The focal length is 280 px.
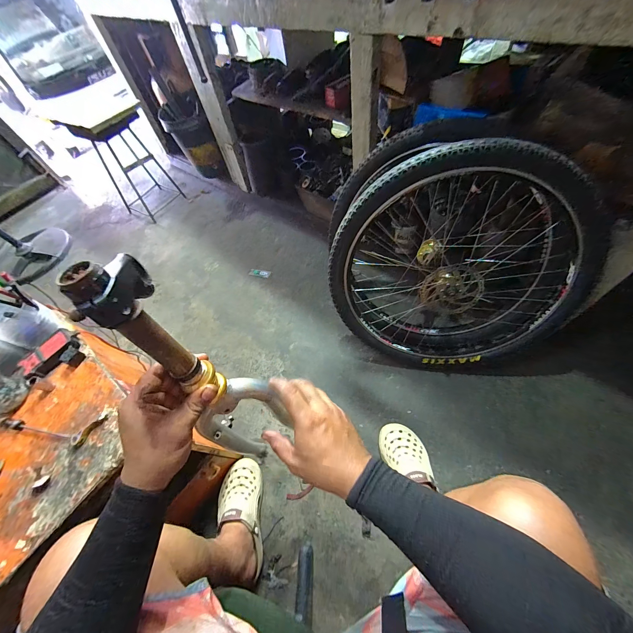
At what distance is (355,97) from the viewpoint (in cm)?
76.8

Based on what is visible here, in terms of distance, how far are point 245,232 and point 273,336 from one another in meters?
0.659

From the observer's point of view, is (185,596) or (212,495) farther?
(212,495)

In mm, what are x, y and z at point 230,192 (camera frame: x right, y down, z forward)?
(-517, -743, 1652)

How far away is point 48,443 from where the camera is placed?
19.94 inches

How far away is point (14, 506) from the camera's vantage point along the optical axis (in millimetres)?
461

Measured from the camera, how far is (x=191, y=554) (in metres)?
0.489

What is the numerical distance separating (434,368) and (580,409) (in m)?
0.442

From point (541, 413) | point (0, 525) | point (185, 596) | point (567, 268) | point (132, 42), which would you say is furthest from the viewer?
point (132, 42)

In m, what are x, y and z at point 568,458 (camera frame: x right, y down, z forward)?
(0.739, 0.417, 0.810)

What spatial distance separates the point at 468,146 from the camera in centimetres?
54.9

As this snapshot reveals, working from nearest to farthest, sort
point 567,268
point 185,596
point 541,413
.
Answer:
point 185,596, point 567,268, point 541,413

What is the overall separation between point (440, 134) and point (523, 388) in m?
0.781

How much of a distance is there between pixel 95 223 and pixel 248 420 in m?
1.646

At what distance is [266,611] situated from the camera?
481mm

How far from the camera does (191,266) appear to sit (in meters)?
1.367

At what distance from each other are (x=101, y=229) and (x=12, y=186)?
82.1 cm

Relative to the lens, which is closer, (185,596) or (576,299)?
(185,596)

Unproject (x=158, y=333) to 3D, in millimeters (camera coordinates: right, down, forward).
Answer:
(-157, 17, 275)

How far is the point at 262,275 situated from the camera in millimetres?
1270

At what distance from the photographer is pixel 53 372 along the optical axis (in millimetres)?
579

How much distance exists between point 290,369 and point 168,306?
709 millimetres

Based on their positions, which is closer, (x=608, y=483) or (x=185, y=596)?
(x=185, y=596)
